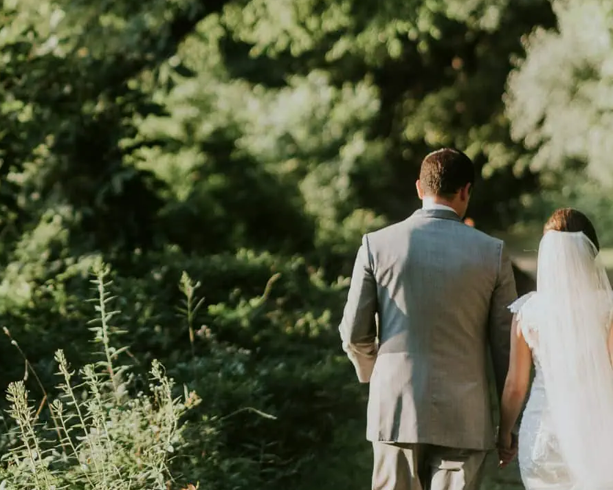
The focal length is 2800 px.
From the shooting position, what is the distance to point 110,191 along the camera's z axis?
26253mm

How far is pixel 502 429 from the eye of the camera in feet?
39.1

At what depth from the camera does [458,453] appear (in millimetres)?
11349

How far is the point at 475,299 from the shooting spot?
1148cm

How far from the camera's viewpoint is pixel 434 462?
1151 cm

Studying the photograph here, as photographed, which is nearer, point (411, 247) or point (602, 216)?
point (411, 247)

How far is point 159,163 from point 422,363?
29.3m

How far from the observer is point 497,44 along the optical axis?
75647mm

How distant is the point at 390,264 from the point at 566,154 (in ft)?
168

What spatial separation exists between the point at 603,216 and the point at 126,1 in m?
47.5

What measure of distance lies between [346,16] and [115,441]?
100 ft

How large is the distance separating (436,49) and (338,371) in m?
56.7

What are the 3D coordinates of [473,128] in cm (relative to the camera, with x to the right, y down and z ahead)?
(460, -323, 7724)

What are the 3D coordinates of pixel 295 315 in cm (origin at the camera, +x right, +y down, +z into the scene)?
(-10, 60, 2369)

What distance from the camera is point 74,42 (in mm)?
25629

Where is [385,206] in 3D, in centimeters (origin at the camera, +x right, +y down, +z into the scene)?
(188, -91, 6626)

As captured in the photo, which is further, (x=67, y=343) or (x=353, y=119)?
(x=353, y=119)

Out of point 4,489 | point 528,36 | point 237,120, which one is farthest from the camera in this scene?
point 528,36

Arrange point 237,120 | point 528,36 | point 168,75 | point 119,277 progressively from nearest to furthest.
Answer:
point 119,277 → point 168,75 → point 237,120 → point 528,36

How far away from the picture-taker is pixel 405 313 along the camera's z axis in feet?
37.5

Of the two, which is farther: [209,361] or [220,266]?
[220,266]

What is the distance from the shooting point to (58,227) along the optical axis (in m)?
23.3

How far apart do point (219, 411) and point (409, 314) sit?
4604mm
